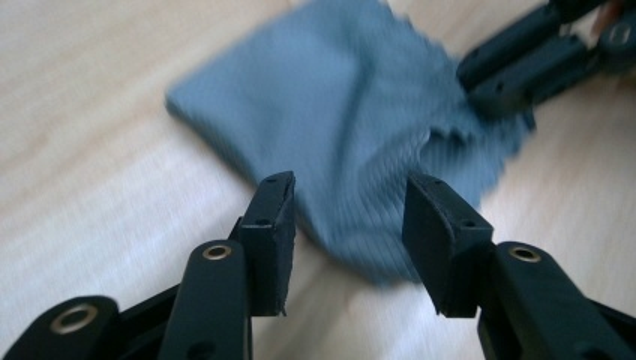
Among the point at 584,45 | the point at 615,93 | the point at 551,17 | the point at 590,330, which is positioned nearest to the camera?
the point at 590,330

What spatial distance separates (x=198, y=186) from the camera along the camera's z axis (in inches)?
4.89

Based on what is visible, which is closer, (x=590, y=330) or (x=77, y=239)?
(x=590, y=330)

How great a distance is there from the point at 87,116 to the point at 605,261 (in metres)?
0.223

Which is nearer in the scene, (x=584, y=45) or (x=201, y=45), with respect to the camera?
(x=584, y=45)

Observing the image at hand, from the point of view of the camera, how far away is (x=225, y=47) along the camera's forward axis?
15.3cm

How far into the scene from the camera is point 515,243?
68mm

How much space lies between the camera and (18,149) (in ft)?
0.395

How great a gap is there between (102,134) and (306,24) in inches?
4.01

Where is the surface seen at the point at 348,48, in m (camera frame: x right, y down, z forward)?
(0.015, -0.063, 0.155)

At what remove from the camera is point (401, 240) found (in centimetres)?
10.3

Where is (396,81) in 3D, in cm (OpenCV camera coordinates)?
(3.7, -4.5, 14.8)

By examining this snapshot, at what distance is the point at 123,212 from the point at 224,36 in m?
0.093

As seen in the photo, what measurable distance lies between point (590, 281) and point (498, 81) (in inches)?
3.54

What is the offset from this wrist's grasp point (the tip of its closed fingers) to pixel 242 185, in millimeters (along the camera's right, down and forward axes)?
(-39, -4, 12)

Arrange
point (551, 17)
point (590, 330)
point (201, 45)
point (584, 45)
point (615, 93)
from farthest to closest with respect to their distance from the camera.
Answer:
point (615, 93)
point (201, 45)
point (551, 17)
point (584, 45)
point (590, 330)

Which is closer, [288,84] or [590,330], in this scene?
[590,330]

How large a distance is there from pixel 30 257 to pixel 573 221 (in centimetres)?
21.1

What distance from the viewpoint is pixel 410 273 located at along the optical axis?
103 millimetres

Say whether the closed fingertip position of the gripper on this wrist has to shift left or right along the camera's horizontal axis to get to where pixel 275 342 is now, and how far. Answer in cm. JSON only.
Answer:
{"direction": "left", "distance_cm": 2.4}

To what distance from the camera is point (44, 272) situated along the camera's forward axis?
0.346 ft

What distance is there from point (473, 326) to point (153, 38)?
18.1 centimetres

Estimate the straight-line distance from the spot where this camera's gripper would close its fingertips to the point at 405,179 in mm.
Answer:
22

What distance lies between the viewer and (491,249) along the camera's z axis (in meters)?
0.068

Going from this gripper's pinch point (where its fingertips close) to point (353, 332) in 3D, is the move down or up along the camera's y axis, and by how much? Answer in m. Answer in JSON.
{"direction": "down", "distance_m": 0.045}

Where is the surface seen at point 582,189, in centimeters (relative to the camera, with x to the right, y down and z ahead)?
(12.4, 0.5, 15.0)

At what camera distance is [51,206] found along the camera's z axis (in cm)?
11.4
